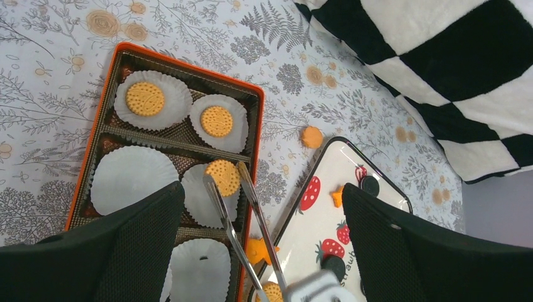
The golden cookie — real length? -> ~48 mm
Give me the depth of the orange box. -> ~399 mm
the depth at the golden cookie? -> ~328 mm
